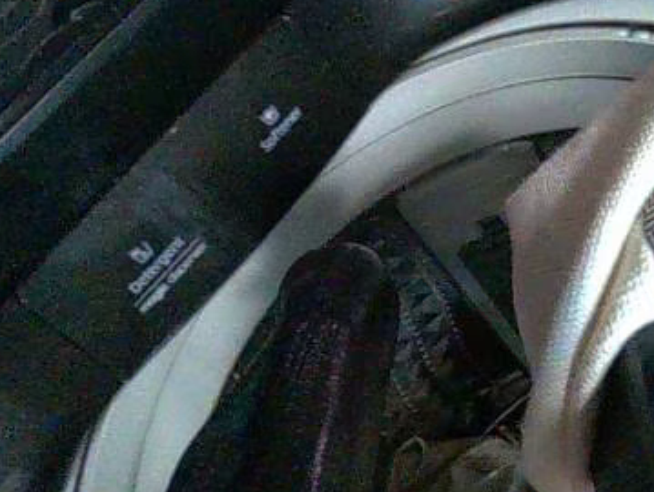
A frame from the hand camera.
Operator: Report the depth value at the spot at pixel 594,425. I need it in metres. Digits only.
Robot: 0.083
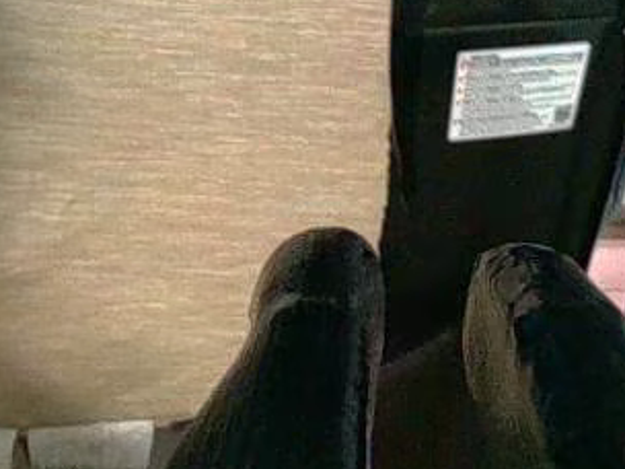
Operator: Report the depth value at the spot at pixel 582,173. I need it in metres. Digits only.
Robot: 0.436
